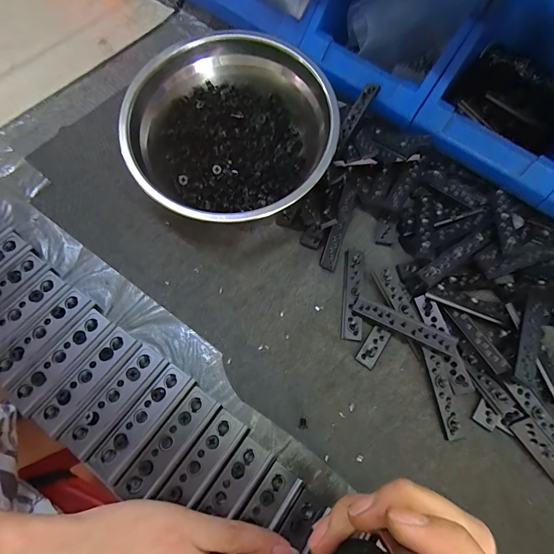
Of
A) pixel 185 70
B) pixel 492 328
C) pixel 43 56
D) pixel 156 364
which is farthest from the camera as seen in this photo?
pixel 43 56

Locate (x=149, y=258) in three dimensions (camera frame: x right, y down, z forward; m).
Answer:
(-0.121, -0.018, 0.323)

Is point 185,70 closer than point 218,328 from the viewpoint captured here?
No

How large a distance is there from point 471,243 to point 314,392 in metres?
0.206

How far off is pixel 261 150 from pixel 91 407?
28.6cm

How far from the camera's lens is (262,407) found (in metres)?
0.279

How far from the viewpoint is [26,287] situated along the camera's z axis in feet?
0.964

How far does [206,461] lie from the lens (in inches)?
10.05

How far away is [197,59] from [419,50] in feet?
0.926

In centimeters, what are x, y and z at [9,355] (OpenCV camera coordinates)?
(-21.4, 6.2, 27.1)

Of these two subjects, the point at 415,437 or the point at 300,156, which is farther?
the point at 300,156

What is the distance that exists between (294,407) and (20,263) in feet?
0.891

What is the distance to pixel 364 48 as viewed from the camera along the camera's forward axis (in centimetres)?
37.1

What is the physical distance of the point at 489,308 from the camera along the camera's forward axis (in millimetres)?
313

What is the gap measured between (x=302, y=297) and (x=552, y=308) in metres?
0.239

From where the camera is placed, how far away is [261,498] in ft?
0.814

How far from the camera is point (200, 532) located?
219mm

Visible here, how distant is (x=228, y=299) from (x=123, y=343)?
0.311 ft

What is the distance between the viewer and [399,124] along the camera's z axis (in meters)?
0.368

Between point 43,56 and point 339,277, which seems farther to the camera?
point 43,56

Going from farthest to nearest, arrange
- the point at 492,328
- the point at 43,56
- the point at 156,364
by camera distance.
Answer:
the point at 43,56 > the point at 492,328 > the point at 156,364

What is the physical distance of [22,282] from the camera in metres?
0.296

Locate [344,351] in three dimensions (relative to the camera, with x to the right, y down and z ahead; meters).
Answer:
(0.060, 0.066, 0.302)
